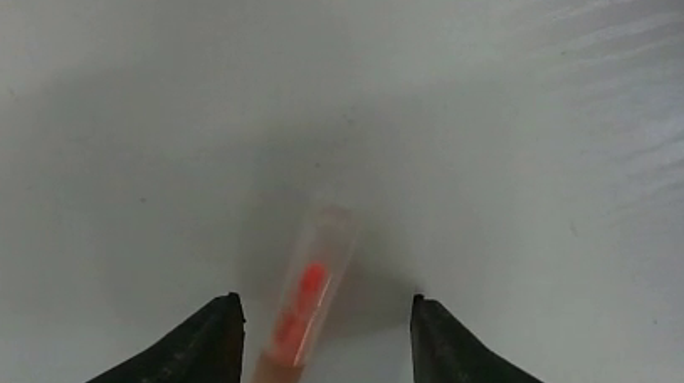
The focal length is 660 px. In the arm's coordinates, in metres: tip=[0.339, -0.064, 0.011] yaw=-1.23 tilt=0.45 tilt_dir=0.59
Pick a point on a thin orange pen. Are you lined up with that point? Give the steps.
Thin orange pen: at (326, 242)
Where the gripper would land: (326, 304)
Error right in the picture ≈ 0.001 m
Error up in the picture ≈ 0.015 m
Picture right, in the arm's axes = (cos(yaw), sin(yaw)) = (cos(-1.23), sin(-1.23)) = (0.334, -0.942)
Picture up, in the arm's axes = (-sin(yaw), cos(yaw)) = (0.942, 0.334)
Move = error right × picture right + error up × picture up = 0.001 × (0.334, -0.942) + 0.015 × (0.942, 0.334) = (0.014, 0.004) m
Target = tip + move = (0.339, -0.064) + (0.014, 0.004) = (0.353, -0.060) m
Length of the move = √(0.014² + 0.004²) = 0.015 m
Lined up (within 0.02 m)? 0.015 < 0.02, so yes
